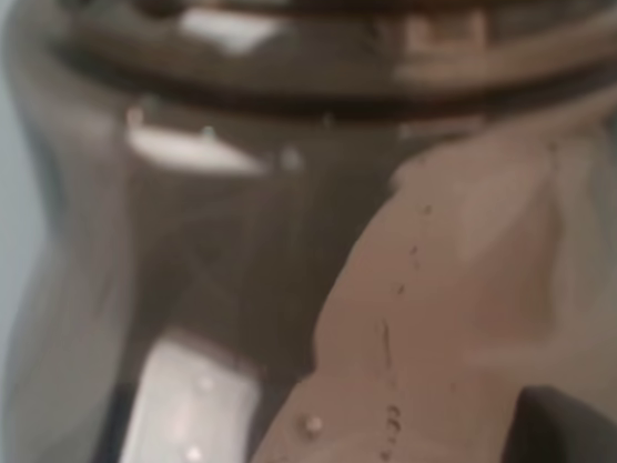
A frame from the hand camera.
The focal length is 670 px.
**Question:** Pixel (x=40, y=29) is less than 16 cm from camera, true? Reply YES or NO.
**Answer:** NO

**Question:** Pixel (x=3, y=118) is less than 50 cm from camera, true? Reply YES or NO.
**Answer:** YES

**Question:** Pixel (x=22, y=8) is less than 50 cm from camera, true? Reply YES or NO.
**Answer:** YES

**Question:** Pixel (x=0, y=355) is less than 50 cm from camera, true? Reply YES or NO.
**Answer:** YES

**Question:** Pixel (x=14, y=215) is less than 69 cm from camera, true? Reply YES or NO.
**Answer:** YES

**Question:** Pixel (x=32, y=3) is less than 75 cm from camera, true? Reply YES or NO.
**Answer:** YES

